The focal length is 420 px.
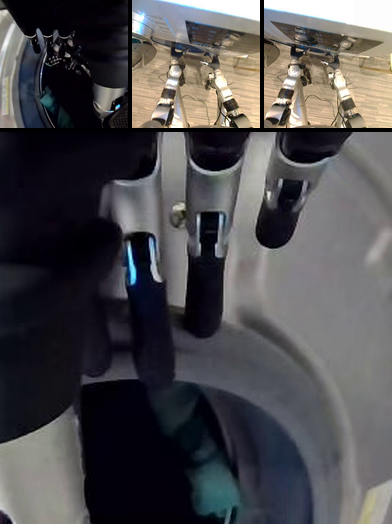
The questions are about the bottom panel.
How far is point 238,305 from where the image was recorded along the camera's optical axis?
198 millimetres

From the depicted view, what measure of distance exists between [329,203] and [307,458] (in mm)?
132

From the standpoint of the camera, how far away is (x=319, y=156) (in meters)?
0.10

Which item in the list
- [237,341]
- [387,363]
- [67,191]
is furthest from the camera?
[387,363]

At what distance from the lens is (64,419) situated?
0.07 m

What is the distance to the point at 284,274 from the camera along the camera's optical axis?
205 mm

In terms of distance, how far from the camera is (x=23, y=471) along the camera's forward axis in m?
0.07

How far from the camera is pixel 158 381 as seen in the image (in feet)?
0.45

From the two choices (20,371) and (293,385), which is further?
(293,385)

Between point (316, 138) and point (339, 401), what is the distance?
18.8 cm

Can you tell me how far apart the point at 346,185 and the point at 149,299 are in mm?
127

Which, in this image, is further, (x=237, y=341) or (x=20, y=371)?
(x=237, y=341)

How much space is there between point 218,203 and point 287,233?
31mm

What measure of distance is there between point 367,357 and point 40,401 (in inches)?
8.61

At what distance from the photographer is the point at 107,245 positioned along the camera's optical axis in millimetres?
65

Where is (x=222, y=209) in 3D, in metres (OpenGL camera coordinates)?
(0.007, 0.034, -0.125)

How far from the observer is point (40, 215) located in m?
0.05

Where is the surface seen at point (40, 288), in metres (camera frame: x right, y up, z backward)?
(-0.021, 0.005, -0.057)

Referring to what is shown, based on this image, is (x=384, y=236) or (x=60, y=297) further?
(x=384, y=236)

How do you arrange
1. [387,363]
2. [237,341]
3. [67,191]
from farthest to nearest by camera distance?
[387,363], [237,341], [67,191]

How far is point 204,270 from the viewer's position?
0.453 feet

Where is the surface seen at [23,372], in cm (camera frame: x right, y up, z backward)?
(-2.6, -0.7, -6.1)

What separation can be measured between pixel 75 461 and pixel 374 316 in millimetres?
205
